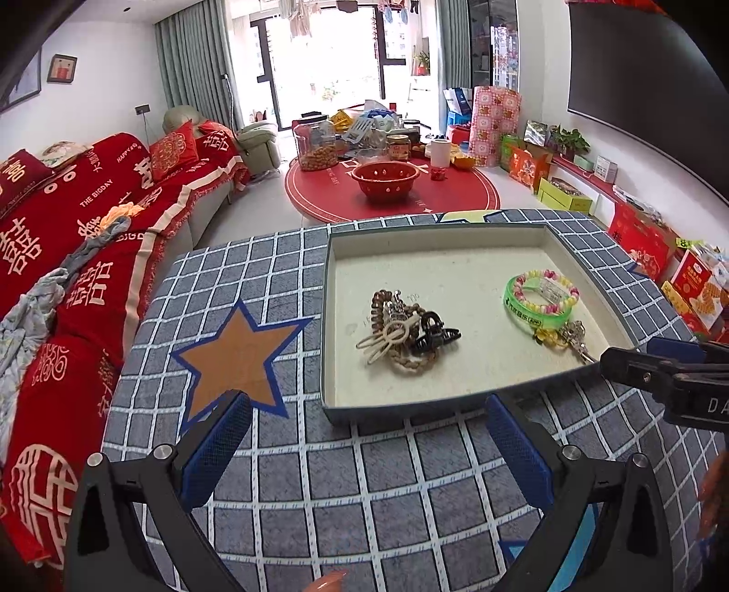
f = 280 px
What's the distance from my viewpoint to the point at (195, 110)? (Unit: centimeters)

186.4 centimeters

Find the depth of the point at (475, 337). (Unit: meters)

0.240 meters

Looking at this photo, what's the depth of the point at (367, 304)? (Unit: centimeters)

27.8 centimeters

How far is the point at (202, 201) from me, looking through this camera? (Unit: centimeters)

128.6 centimeters

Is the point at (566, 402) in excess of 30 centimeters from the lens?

Nope

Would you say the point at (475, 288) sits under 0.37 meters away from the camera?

Yep

